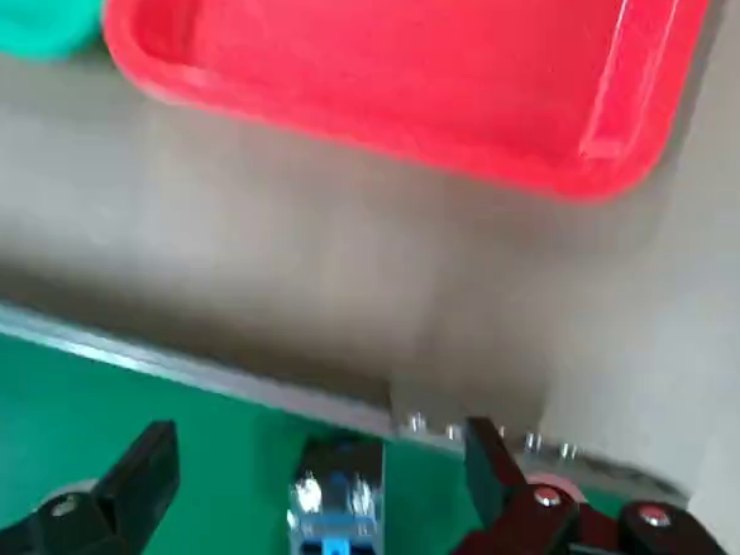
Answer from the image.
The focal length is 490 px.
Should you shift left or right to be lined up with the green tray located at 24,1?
left
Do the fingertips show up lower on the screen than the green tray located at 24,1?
yes
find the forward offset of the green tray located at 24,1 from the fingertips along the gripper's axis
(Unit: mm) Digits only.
126
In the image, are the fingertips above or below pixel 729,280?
below
